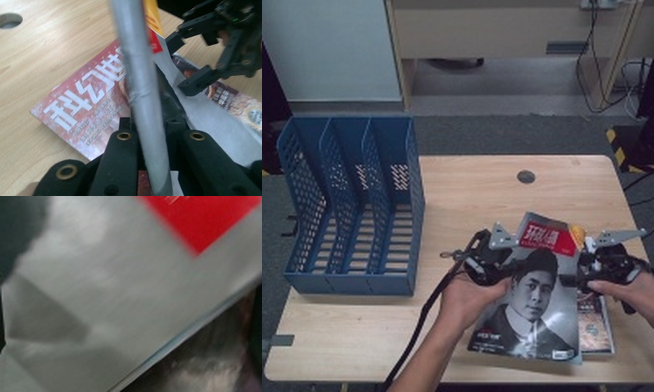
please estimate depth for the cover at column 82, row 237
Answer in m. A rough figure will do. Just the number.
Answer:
0.10
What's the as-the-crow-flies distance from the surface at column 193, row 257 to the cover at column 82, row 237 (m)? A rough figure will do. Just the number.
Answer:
0.03
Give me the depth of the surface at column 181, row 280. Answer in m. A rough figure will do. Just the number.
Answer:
0.10
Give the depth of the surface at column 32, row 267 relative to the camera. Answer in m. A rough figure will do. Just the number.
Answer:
0.10
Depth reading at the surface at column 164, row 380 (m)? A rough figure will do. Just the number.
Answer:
0.11
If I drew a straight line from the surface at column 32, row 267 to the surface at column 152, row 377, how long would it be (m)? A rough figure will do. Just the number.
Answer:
0.05
